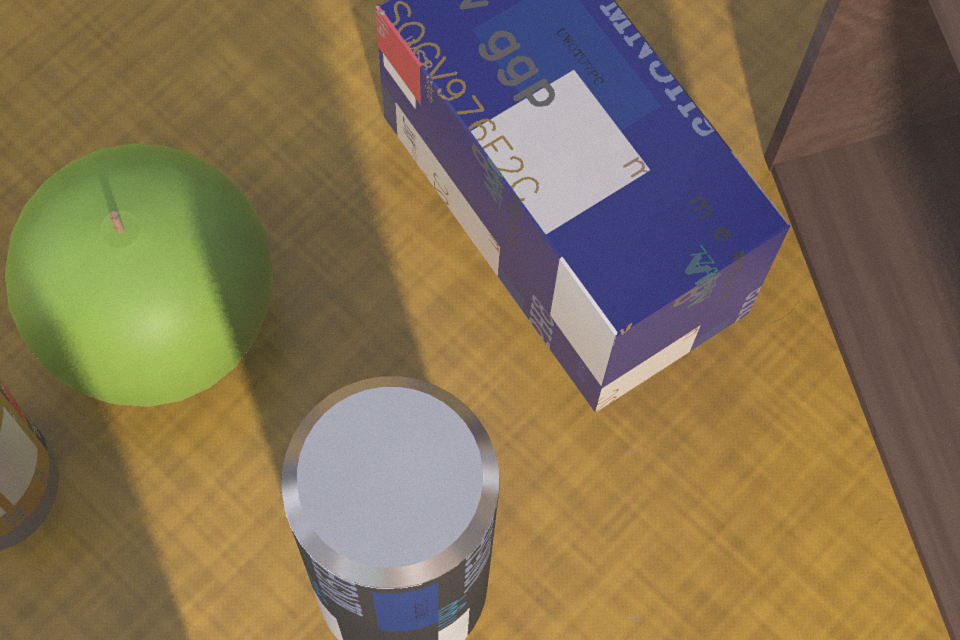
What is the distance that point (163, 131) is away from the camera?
60.3 centimetres

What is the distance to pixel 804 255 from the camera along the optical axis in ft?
1.939

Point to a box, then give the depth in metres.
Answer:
(579,177), 0.517 metres

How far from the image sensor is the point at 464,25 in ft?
1.748

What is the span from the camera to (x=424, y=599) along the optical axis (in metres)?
0.442

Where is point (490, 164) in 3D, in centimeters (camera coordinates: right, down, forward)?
(0.3, -4.6, 51.9)

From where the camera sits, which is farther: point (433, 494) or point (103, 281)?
point (103, 281)

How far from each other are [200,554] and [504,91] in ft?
0.567

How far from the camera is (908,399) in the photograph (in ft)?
1.871

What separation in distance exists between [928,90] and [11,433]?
0.308m

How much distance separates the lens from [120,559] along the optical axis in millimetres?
554

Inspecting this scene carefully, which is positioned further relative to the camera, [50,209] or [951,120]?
[951,120]

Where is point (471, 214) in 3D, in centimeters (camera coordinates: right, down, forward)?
(-0.3, -3.4, 57.2)

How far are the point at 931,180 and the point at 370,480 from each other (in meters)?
0.261

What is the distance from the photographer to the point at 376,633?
48.5 cm

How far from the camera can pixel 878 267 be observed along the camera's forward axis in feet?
1.921

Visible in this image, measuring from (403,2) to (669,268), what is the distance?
11.6cm
